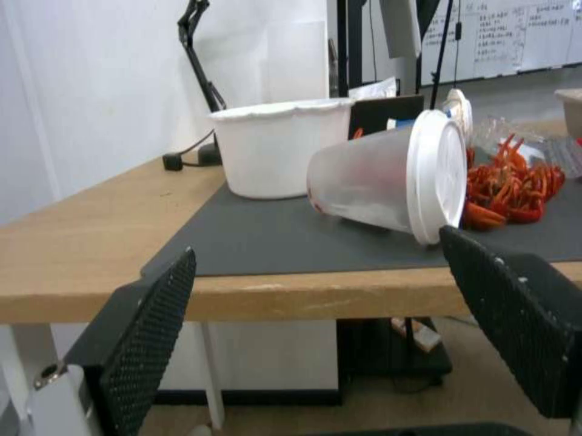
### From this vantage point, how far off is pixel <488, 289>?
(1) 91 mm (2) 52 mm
1

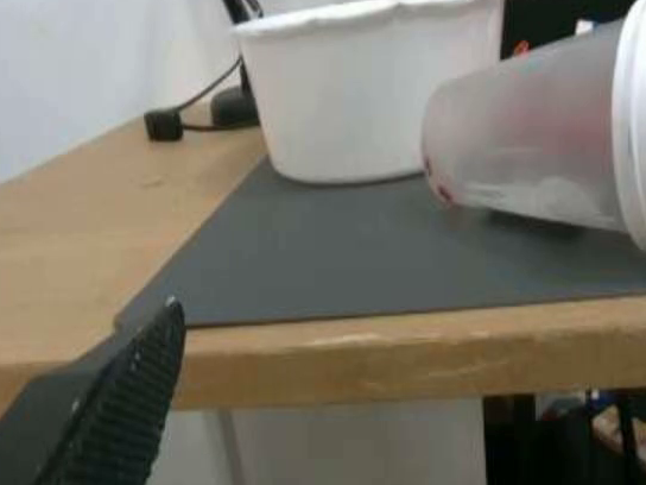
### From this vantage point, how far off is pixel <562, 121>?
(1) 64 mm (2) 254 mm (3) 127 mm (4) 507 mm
2

